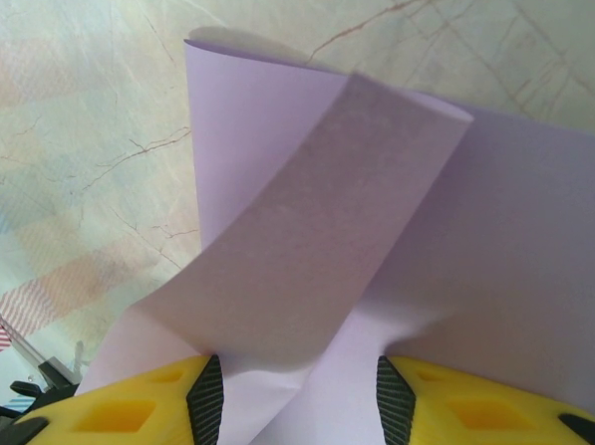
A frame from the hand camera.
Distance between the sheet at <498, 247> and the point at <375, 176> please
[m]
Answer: 0.023
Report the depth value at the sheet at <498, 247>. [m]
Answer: 0.063
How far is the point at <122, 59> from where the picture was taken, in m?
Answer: 0.105
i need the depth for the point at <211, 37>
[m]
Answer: 0.082
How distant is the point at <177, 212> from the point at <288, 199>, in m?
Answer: 0.056
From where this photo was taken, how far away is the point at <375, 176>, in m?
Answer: 0.069
